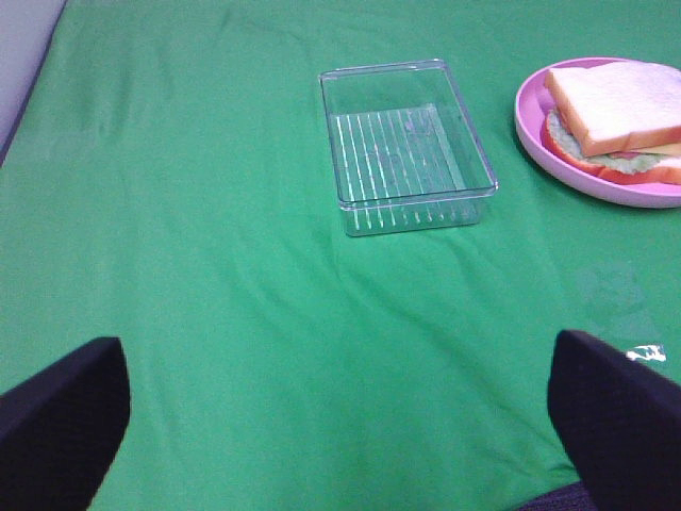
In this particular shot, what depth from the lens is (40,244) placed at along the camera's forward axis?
1.529 feet

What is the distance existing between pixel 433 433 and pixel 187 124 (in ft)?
1.314

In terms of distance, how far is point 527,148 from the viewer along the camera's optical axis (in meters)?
0.508

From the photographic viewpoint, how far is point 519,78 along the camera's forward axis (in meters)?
0.605

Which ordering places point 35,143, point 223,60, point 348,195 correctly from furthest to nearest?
point 223,60
point 35,143
point 348,195

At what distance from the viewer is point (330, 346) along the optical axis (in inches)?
15.57

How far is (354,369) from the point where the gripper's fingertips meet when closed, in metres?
0.272

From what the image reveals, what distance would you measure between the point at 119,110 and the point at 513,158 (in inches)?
16.72

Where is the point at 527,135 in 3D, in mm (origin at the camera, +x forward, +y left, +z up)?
(502, -179, 92)

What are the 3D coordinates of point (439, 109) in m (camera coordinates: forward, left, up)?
(0.562, -0.108, 0.131)

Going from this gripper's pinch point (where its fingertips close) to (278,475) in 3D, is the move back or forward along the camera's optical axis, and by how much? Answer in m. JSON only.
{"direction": "forward", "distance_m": 0.219}

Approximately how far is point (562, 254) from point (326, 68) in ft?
1.139

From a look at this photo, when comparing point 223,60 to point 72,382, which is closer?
point 72,382

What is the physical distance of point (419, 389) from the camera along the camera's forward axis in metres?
0.373

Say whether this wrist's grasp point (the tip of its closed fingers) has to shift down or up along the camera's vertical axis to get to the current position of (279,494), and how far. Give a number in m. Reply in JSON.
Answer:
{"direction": "down", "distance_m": 0.133}

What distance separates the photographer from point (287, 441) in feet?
1.157

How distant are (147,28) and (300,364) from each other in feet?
1.731

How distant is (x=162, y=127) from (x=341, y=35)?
0.260 m

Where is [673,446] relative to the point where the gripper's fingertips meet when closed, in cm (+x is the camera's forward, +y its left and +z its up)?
(-3.9, -5.2, -0.1)

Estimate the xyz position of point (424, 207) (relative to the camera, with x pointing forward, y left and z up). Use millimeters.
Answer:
(447, -73, 21)

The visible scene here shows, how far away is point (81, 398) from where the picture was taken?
0.100 metres

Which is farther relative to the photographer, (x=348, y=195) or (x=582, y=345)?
(x=348, y=195)

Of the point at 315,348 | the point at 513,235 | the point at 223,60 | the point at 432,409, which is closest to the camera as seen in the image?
the point at 432,409

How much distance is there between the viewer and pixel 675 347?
38.9cm

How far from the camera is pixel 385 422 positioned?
35.9 centimetres

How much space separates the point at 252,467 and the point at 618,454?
291 millimetres

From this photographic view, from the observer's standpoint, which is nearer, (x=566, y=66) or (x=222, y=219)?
(x=222, y=219)
